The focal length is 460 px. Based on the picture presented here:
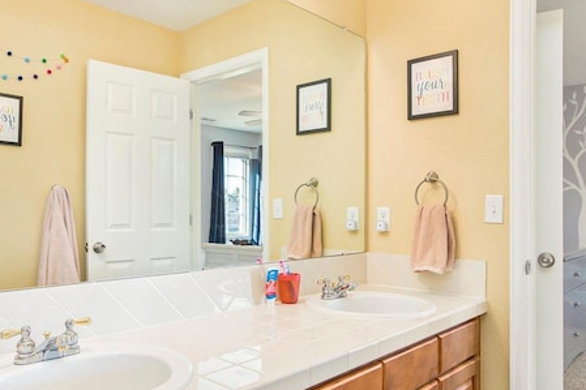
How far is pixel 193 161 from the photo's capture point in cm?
161

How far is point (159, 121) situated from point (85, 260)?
51cm

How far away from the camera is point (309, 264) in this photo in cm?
201

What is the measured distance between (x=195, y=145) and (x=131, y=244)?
43 centimetres

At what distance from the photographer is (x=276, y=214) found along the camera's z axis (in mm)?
1963

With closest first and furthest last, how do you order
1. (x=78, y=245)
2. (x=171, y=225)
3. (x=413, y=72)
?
(x=78, y=245) → (x=171, y=225) → (x=413, y=72)

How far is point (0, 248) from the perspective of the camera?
1.10 meters

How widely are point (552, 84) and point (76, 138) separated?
197 centimetres

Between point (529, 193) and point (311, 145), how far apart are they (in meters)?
0.91

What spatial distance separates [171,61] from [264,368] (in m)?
1.04

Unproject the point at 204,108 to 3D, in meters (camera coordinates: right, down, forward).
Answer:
(-0.32, -0.30, 1.65)

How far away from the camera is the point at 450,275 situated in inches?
80.7

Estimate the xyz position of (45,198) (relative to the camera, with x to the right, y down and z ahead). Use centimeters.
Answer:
(-65, 1, 119)

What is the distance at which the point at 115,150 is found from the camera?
4.47ft

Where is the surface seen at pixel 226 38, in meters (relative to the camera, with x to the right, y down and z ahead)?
(-0.25, -0.57, 1.74)

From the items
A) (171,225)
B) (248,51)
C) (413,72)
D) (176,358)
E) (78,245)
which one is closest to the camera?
(176,358)

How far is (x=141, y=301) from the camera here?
1.35 metres

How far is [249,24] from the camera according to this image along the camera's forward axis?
5.97ft

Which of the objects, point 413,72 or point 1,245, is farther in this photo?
point 413,72

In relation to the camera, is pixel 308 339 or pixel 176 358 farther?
pixel 308 339

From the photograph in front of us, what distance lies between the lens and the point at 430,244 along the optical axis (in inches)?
81.0

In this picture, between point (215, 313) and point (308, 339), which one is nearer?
point (308, 339)

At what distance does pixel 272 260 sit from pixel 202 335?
0.64 meters
